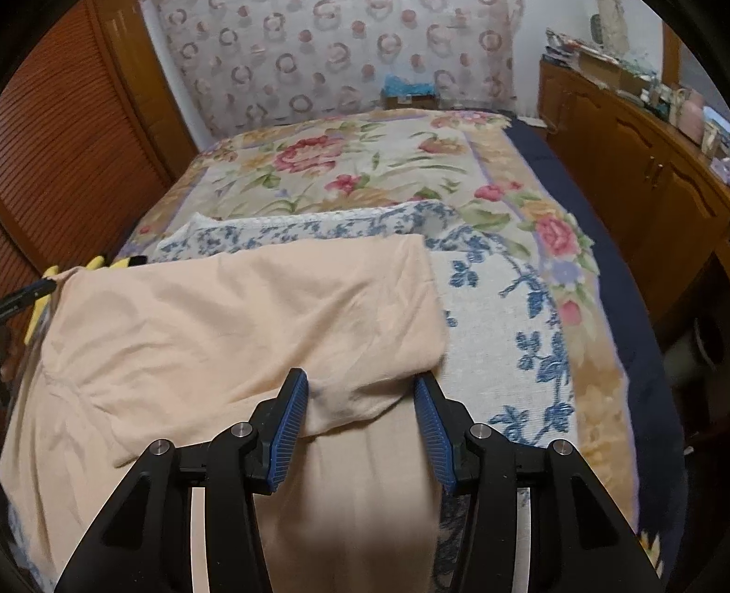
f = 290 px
**Question:** Distance of the spot at column 441, row 153 from the lens?
(1) 766 mm (2) 1188 mm
**Answer:** (1) 766 mm

**Question:** Distance of the spot at column 460, row 517 from the lens?
(1) 87 mm (2) 42 mm
**Answer:** (1) 87 mm

**Question:** Distance of the spot at column 441, row 217 from the lens?
(1) 822 mm (2) 322 mm (3) 201 mm (4) 514 mm
**Answer:** (4) 514 mm

**Question:** Distance of the spot at column 532, row 98 from the lens?
(1) 2355 mm (2) 1318 mm
**Answer:** (2) 1318 mm

**Question:** Distance of the spot at column 418, row 170 from the lens?
(1) 290 mm (2) 455 mm (3) 715 mm
**Answer:** (3) 715 mm

